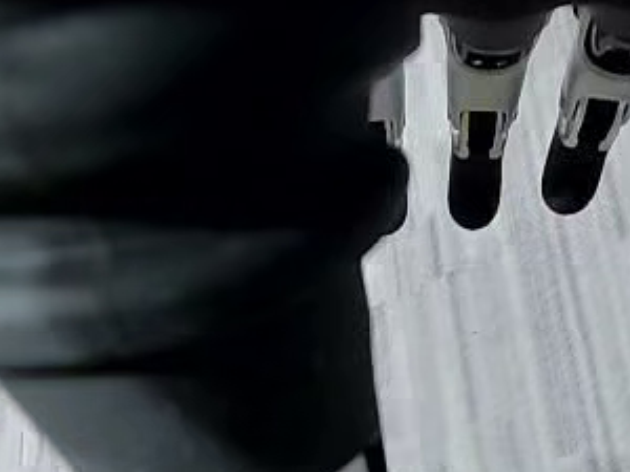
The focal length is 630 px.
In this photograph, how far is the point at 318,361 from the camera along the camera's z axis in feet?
0.22

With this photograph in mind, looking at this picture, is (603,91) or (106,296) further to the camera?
(603,91)

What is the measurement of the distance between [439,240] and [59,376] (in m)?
0.79

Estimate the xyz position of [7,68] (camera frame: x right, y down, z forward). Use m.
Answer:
(-0.020, -0.011, 0.050)

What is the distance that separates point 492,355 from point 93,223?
70.5cm

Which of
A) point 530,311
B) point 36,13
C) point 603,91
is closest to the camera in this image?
point 36,13

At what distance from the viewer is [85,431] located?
0.07 meters

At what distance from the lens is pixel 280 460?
70 mm

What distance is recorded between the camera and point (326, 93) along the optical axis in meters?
0.06

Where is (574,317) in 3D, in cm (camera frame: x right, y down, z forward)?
(27.5, 8.5, 63.8)

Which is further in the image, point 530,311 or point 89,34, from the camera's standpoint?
point 530,311

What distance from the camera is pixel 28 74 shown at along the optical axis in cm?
5.0

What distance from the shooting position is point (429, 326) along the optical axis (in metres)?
0.81

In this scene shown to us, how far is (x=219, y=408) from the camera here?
0.216 feet

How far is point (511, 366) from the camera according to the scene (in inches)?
26.95

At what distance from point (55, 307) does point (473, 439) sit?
70.7 cm

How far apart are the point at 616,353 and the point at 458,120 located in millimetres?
527

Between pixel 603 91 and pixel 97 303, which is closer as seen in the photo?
pixel 97 303

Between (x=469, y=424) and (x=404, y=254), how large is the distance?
0.872ft

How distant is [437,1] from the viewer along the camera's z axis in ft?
0.24

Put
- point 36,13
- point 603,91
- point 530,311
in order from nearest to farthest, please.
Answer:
1. point 36,13
2. point 603,91
3. point 530,311

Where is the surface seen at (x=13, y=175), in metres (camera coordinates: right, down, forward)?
(-0.022, -0.004, 0.054)

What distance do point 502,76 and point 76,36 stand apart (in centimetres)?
10.5
